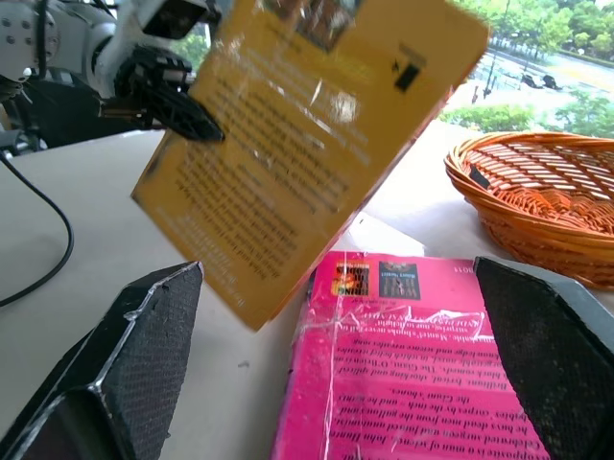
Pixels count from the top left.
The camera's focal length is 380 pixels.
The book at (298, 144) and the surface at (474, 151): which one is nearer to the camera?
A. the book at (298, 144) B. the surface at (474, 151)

A

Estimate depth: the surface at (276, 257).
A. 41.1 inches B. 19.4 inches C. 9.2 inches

C

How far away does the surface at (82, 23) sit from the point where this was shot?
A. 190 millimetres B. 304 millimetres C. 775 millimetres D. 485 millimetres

B

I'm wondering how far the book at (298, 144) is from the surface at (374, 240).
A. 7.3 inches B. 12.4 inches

A

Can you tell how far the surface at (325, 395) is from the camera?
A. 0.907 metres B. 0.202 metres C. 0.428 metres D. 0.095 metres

B

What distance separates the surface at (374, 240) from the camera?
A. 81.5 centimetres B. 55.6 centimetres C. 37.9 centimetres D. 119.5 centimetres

C

